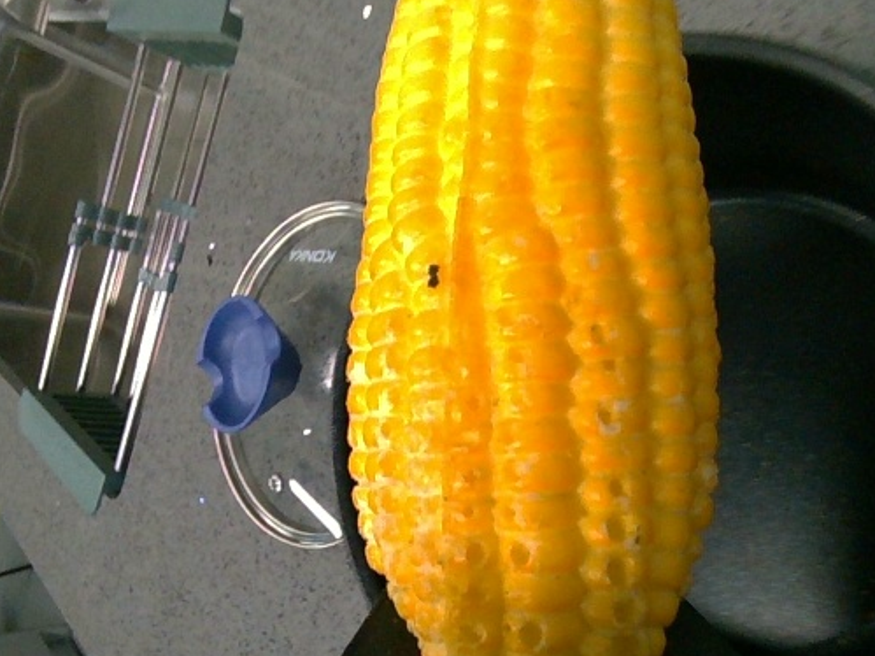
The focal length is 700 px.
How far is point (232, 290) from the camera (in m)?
0.415
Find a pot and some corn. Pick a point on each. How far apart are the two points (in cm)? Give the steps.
Pot: pixel (846, 456), depth: about 19.7 cm
Corn: pixel (530, 367), depth: about 7.0 cm
Difference across the image: about 10.8 cm
Depth difference = 19.7 - 7.0 = 12.7 cm
Straight-line distance = sqrt(difference across the image^2 + depth difference^2) = sqrt(10.8^2 + 12.7^2) = 16.7 cm
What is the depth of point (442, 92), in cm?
8.3
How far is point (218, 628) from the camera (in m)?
0.394
